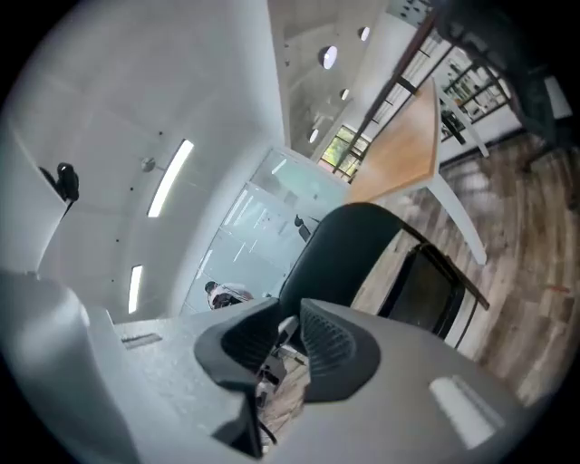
Estimate the true distance between the spot at (x=381, y=169) and the spot at (x=290, y=289). (in feet) A rough figure will do.
=> 3 feet
Tell me the distance from the camera to the spot at (x=297, y=159). (in feet) A rough figure will do.
=> 9 feet
which one closer to camera, the spot at (x=290, y=289) or the spot at (x=283, y=259)?
=> the spot at (x=290, y=289)
When you look at this picture and think about how far things are from the camera, which would you say is nearer, the spot at (x=368, y=288) or the spot at (x=381, y=169)?
=> the spot at (x=381, y=169)
how far away is the spot at (x=262, y=129) from the camera in this shot
(in feet) A rough figure will do.
=> 9 feet
How far back from the lens is the spot at (x=403, y=218), in feet? A rough figure will do.
=> 5 feet
Could you tell me how far apart the spot at (x=403, y=218) and the spot at (x=262, y=129) really are, in feet? A rough figure will do.
=> 11 feet
